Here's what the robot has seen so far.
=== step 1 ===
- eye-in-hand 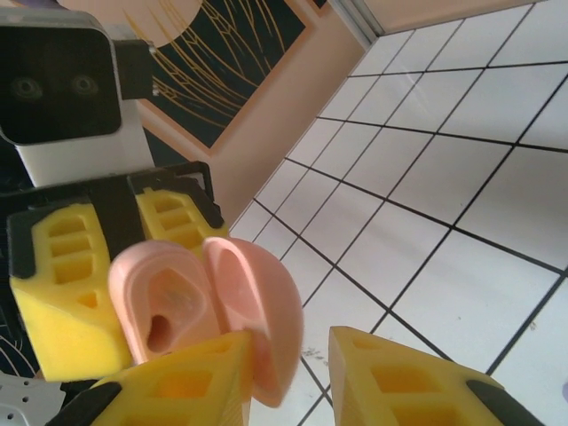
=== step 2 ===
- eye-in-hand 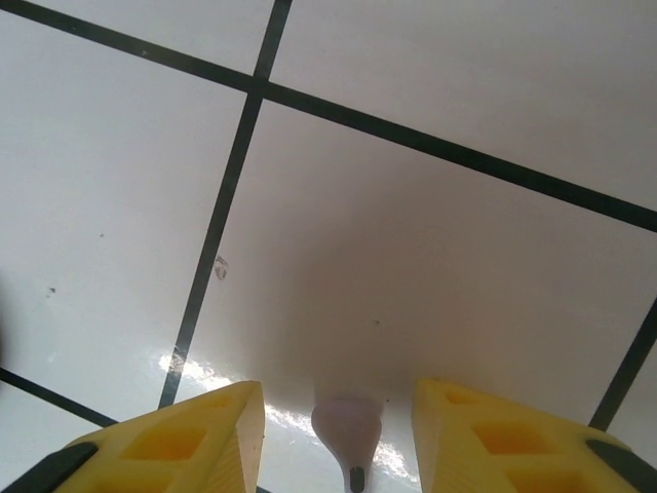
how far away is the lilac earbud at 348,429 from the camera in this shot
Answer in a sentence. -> The lilac earbud at 348,429 sits about 99 mm away.
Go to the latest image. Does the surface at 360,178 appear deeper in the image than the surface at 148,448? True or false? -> true
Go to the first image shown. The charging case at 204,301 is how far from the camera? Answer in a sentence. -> I'd say 91 mm.
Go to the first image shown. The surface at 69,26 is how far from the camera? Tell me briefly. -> 117 mm or so.
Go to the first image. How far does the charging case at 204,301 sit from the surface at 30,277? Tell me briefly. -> Close to 52 mm.
